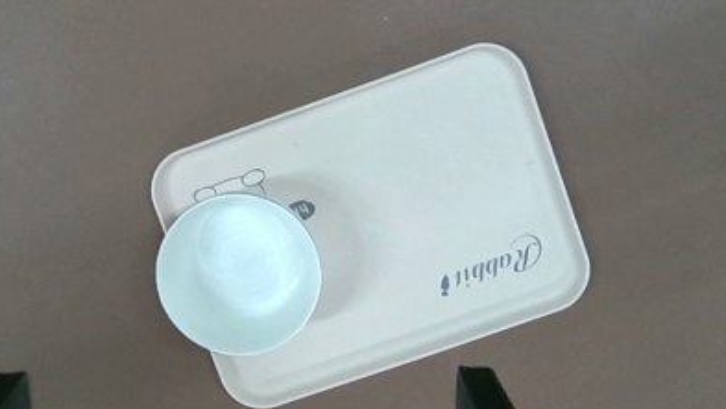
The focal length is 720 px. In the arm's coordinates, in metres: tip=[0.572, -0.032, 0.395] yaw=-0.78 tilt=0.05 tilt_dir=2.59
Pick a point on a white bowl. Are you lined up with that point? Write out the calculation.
White bowl: pixel (239, 278)
Spot straight below the gripper: (302, 141)
Gap right in the picture ≈ -0.050 m
Gap up in the picture ≈ -0.104 m
Picture right, in the arm's axes = (cos(yaw), sin(yaw)) = (cos(-0.78), sin(-0.78)) = (0.711, -0.703)
Picture up, in the arm's axes = (-sin(yaw), cos(yaw)) = (0.703, 0.711)
Move = gap right × picture right + gap up × picture up = -0.050 × (0.711, -0.703) + (-0.104) × (0.703, 0.711) = (-0.109, -0.039) m
Goal = tip + move = (0.572, -0.032) + (-0.109, -0.039) = (0.463, -0.071) m
Distance to move = √((-0.109)² + (-0.039)²) = 0.116 m
Lined up (within 0.02 m)? 0.116 ≥ 0.02, so no
